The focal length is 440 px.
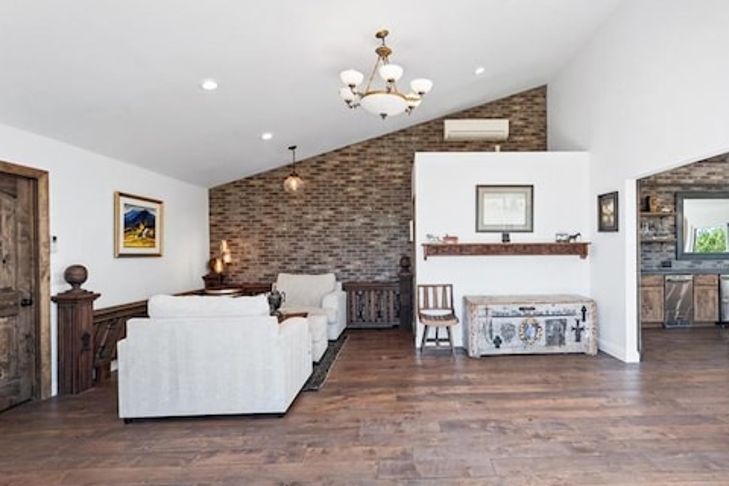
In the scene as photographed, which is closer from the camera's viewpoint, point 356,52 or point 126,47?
point 126,47

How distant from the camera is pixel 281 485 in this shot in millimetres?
2373

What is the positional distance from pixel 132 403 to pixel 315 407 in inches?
51.0

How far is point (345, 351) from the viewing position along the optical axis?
540cm

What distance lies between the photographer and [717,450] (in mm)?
2420

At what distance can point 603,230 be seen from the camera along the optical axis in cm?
490

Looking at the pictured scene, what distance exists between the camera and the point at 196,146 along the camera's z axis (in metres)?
5.45

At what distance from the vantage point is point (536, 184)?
5387 mm

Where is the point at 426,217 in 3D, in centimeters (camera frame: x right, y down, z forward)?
(80, -32, 552)

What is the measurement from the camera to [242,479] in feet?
8.09

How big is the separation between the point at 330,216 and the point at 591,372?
15.4ft

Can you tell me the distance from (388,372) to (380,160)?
4.02 m

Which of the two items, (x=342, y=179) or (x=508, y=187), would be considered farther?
(x=342, y=179)

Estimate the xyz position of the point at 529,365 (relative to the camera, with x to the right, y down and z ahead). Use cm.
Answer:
(177, 130, 449)

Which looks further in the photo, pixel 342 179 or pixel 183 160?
pixel 342 179

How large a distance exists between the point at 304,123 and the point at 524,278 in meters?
3.44

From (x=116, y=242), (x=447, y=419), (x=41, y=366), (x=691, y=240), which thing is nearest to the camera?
(x=447, y=419)

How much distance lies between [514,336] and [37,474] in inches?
165

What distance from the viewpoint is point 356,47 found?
4008 mm

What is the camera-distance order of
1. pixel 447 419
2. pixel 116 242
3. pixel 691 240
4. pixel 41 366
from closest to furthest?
pixel 447 419 < pixel 41 366 < pixel 116 242 < pixel 691 240

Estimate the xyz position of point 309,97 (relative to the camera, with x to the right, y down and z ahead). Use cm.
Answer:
(-58, -158, 491)

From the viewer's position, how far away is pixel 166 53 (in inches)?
134

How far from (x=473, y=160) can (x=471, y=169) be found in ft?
0.39
